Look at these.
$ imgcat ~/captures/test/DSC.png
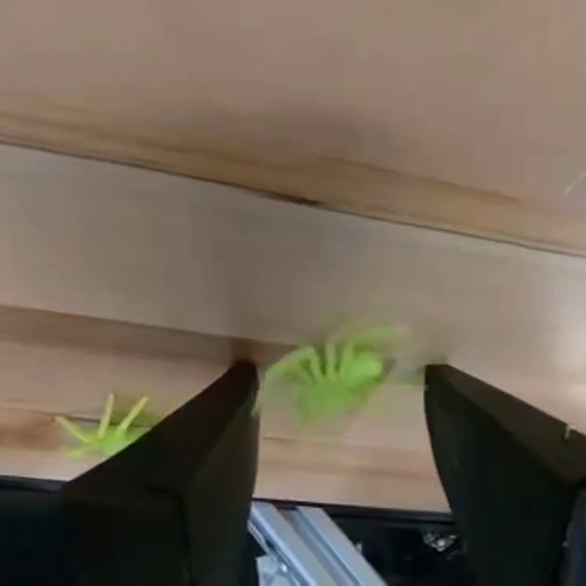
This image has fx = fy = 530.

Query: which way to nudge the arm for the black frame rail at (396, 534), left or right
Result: right
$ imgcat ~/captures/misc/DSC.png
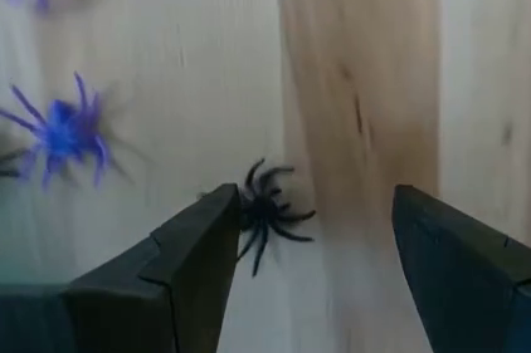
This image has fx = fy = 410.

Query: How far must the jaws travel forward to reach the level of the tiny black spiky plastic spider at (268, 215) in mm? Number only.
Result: 7
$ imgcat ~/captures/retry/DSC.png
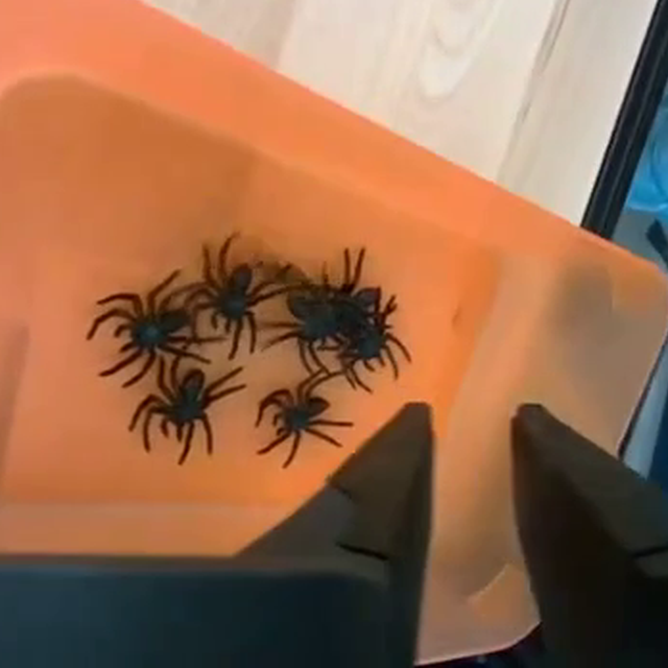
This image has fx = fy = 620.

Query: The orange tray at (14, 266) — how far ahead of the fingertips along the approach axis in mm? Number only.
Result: 43
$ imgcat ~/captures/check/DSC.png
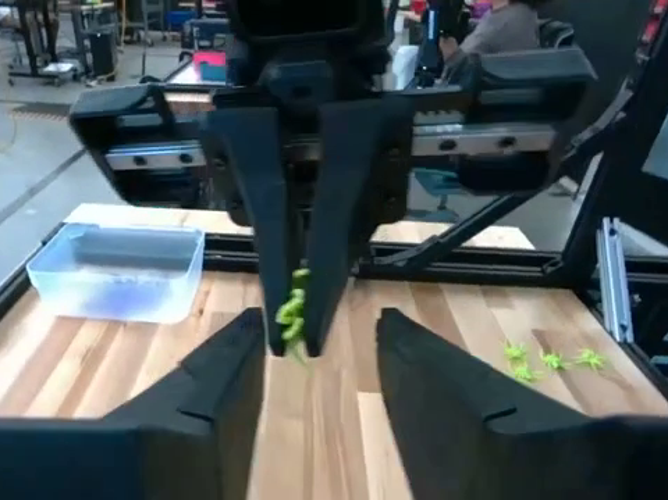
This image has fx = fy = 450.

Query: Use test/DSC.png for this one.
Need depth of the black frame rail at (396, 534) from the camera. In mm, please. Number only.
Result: 192
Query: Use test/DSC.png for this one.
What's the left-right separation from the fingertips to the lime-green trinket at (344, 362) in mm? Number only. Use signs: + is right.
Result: -2
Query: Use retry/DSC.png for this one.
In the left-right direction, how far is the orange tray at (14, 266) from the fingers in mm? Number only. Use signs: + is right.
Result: -105
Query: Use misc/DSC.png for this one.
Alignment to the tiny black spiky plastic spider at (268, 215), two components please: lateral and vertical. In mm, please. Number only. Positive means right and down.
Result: -15, +7
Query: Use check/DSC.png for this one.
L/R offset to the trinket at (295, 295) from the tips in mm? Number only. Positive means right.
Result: -7
